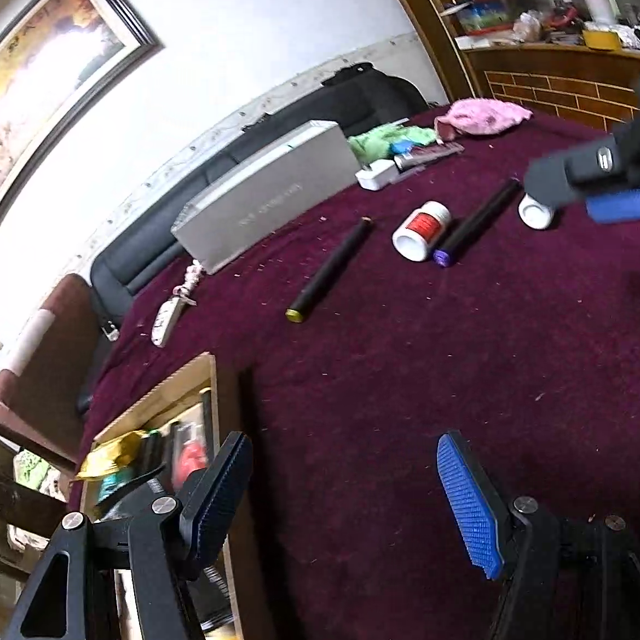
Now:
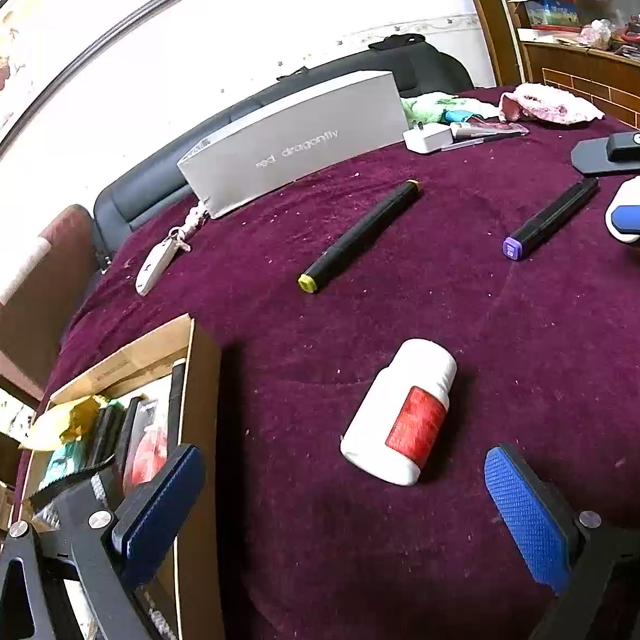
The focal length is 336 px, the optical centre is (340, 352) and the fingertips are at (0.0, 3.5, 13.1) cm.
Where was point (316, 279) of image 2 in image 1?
[301, 311]
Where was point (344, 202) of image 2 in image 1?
[315, 245]
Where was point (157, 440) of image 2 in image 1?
[197, 449]
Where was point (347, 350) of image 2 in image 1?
[330, 358]
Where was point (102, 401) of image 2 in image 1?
[143, 433]
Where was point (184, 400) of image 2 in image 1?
[216, 414]
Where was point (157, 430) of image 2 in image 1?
[195, 442]
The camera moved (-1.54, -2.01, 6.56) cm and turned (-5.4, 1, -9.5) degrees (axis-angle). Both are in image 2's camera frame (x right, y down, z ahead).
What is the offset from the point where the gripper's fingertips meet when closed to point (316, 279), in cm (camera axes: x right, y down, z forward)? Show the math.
Same point in image 1: (301, 311)
Lens distortion: small
Without the rotation = (301, 311) rotated by (5.4, -1, 9.5) degrees = (304, 272)
Parallax in x = 304 - 316 = -12 px
Pixels from centre = 304 - 340 = -36 px
Depth = (focal length * move right - pixels from centre * move ahead) / parallax = (336 * (-1.54) - (-36) * 6.56) / (-12) = (-517.44 - (-236.16)) / (-12) = -281.28 / (-12) = 23.4 cm
Right of the camera = (x - centre x) * depth / focal length = (316 - 340) * 23.4 / 336 = -1.7 cm
Down from the camera = (y - centre y) * depth / focal length = (279 - 352) * 23.4 / 336 = -5.1 cm
From the fingertips = (right, down, depth) - fingertips = (-1.7, -5.1, 23.4) - (0.0, 3.5, 13.1) = (-1.7, -8.6, 10.3) cm
Between the fingers? no
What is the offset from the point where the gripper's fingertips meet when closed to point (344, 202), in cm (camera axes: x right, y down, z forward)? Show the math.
Same point in image 1: (315, 245)
Lens distortion: small
Without the rotation = (315, 245) rotated by (5.4, -1, 9.5) degrees = (329, 206)
Parallax in x = 329 - 344 = -15 px
Pixels from centre = 329 - 340 = -11 px
Depth = (focal length * move right - pixels from centre * move ahead) / parallax = (336 * (-1.54) - (-11) * 6.56) / (-15) = (-517.44 - (-72.16)) / (-15) = -445.28 / (-15) = 29.7 cm
Right of the camera ~ 0.3 cm
Down from the camera ~ -14.3 cm
From the fingertips = (right, down, depth) - fingertips = (0.3, -14.3, 29.7) - (0.0, 3.5, 13.1) = (0.3, -17.8, 16.6) cm
Between the fingers? no
